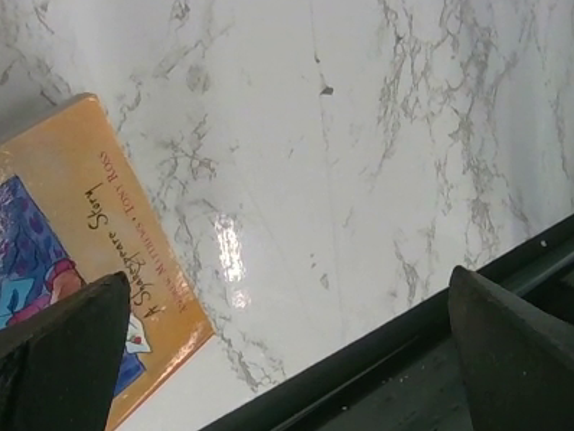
(1) How far away does pixel 506,108 sit from the point where this was shot? Measure in inches. No need to be exact. Leave out the unit.
Solution: 18
(2) Is pixel 467,192 nearer than 40 inches to the camera or not?
Solution: Yes.
(3) pixel 65,418 vs pixel 23,0, which is further away
Solution: pixel 23,0
(4) Checking: how far is pixel 502,36 from my camera right now? Measure in inches. No need to be exact. Leave out the unit.
Solution: 18
(5) checking depth order, pixel 515,320 or pixel 129,68 nearer the camera?
Solution: pixel 515,320
(6) What is the Euclidean distance between pixel 467,192 and pixel 65,418? Measure in inches. No need to be exact. Leave out the unit.
Solution: 15
(7) If you measured straight from pixel 129,68 to pixel 502,36 with a ruler, what would you get? Measure in inches. No need to be exact. Leave out the unit.
Solution: 13
